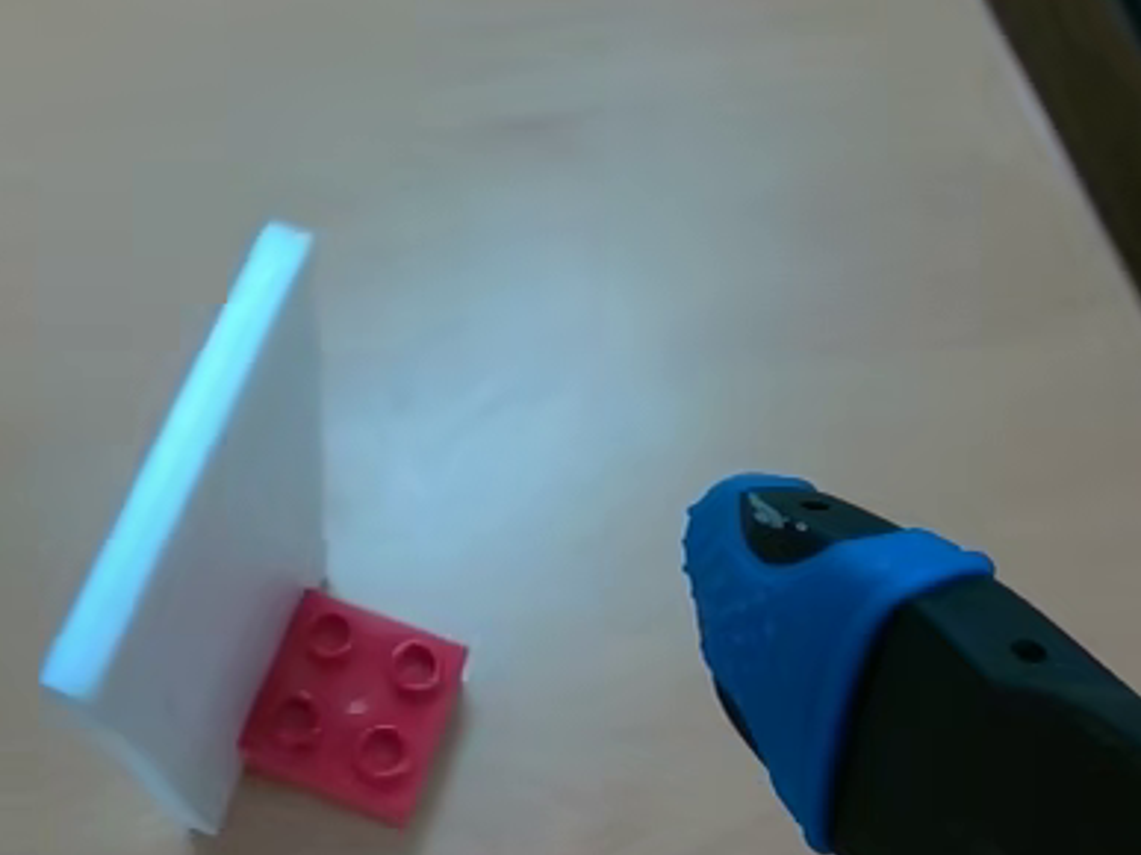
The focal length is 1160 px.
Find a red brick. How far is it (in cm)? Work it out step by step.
Location: (361, 709)
Edge pixels: (319, 795), (388, 616)
Size in the image = √((388 - 319)² + (795 - 616)²) = 192 px
Physical size ≈ 3.4 cm
Depth = focal length · physical size / size in the image = 1160 · 3.4 / 192 = 20.5 cm
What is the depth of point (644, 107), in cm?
28.1
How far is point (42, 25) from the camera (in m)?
0.291
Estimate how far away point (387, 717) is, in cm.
20.6
